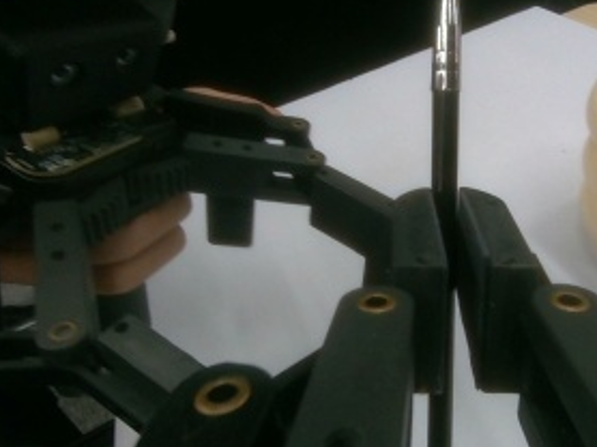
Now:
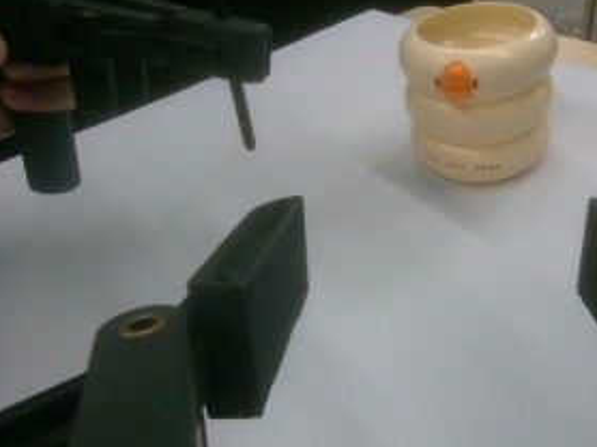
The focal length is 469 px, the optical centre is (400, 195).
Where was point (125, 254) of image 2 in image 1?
[248, 286]
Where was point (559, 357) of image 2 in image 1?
out of view
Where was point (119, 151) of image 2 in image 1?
hidden
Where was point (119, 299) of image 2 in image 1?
[236, 343]
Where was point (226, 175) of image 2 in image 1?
hidden
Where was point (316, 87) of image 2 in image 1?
[464, 102]
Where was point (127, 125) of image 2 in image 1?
hidden
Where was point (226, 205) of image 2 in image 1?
hidden
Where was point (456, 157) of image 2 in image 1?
out of view
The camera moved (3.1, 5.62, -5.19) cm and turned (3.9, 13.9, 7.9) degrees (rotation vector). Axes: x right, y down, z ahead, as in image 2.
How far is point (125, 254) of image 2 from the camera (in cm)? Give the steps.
Match in image 1: (248, 286)
Lens distortion: small
With the camera's turn undone = (248, 286) rotated by (-3.9, -13.9, -7.9) degrees = (124, 364)
Parallax in y = 364 - 254 = 110 px
Pixels from centre = 364 - 195 = 169 px
Depth = (focal length · move down - pixels from centre · move ahead) / parallax = (469 · 5.62 - 169 · (-5.19)) / 110 = (2635.78 - (-877.11)) / 110 = 3512.89 / 110 = 31.9 cm
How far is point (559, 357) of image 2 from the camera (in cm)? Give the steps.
Match in image 1: out of view, so can't triangulate
Depth by eye ≈ 22.5 cm
